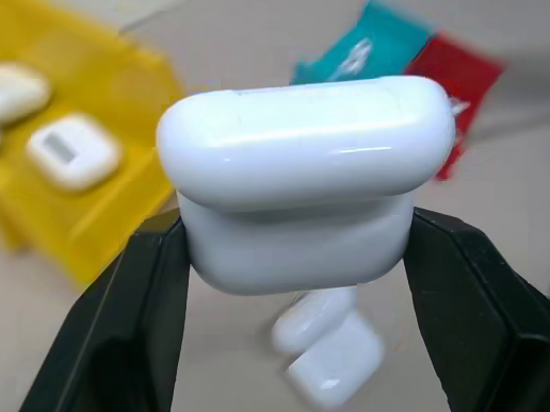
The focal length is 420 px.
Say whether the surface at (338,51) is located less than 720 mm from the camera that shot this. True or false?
True.

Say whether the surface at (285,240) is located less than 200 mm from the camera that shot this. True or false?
True.

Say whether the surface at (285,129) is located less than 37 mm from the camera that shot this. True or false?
False.

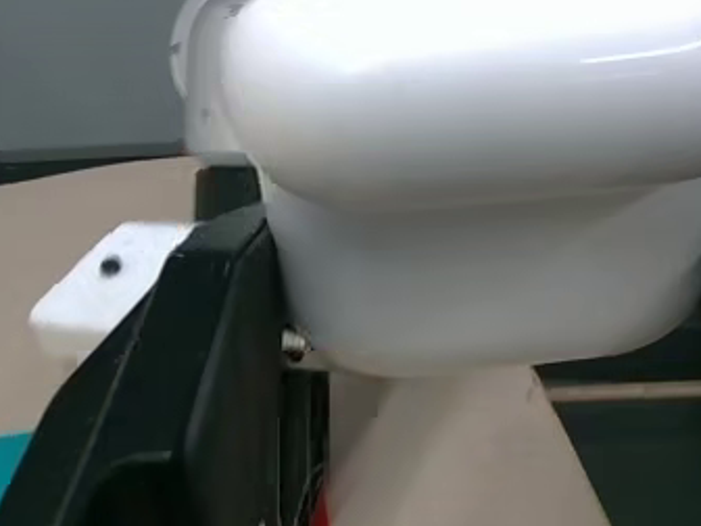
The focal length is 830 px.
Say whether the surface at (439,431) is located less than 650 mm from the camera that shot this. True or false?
True.

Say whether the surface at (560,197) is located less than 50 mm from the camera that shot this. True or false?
False.

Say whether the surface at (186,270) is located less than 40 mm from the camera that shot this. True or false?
False.

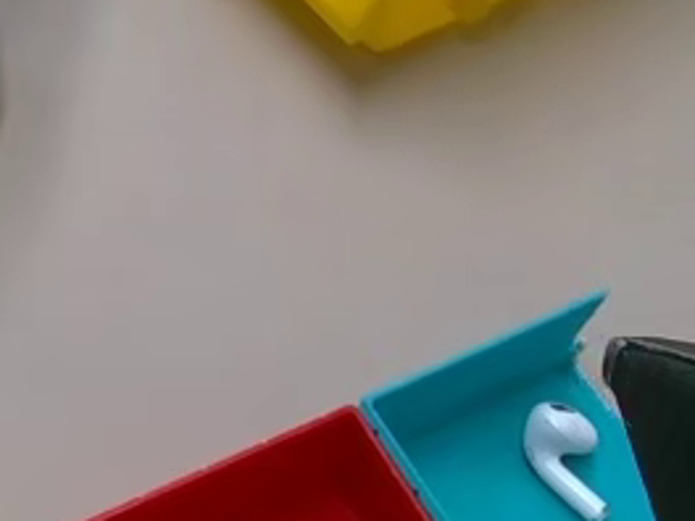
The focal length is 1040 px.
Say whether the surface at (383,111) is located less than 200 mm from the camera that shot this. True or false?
False.

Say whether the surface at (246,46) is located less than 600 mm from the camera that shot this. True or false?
True.

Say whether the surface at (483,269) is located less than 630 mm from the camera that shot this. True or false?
True.

